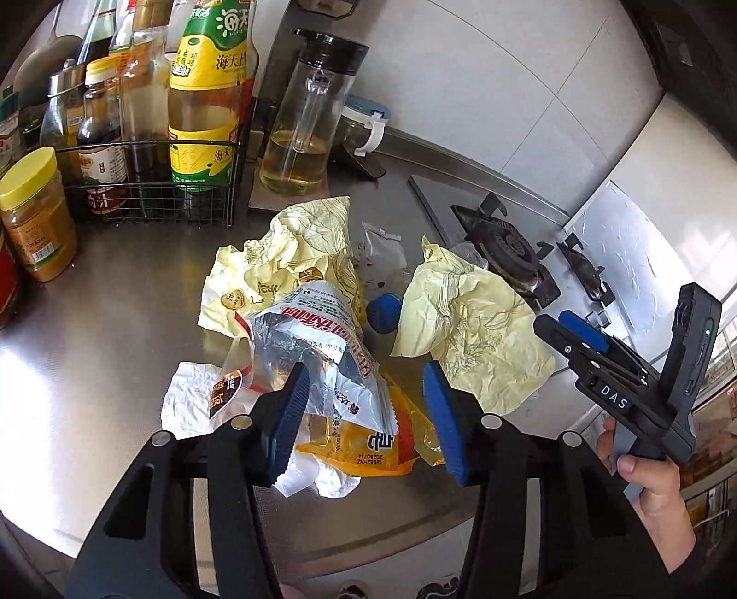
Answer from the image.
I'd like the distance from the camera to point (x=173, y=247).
Approximately 8.6 inches

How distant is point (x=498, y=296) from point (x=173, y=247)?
Approximately 11.5 inches

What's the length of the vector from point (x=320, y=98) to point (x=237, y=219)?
Approximately 5.9 inches

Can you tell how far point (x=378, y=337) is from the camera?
Approximately 10.0 inches

